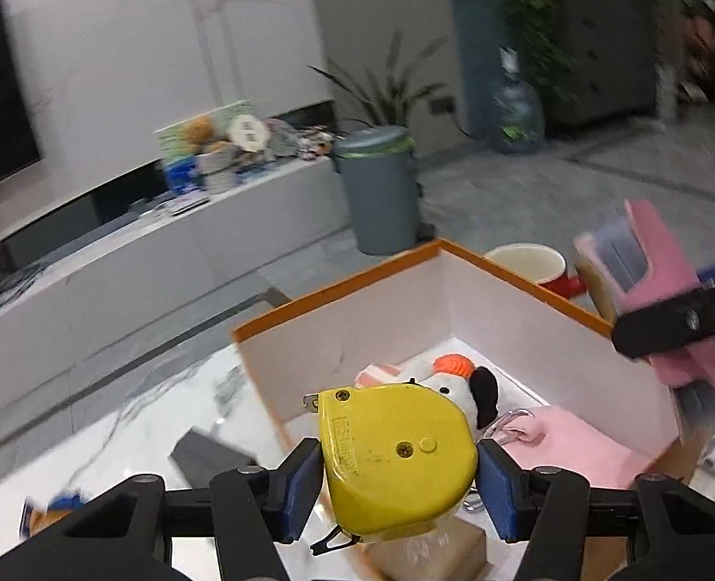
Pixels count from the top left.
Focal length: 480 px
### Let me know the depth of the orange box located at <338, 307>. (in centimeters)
38cm, roughly.

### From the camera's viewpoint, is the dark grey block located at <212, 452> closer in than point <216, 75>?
Yes

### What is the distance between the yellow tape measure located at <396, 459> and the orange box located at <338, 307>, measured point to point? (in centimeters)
Around 26cm, point to point.

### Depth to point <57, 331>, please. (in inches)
It's roughly 51in from the lens.

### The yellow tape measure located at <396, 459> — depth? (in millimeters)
Roughly 123mm from the viewpoint.

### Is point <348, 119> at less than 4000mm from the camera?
Yes

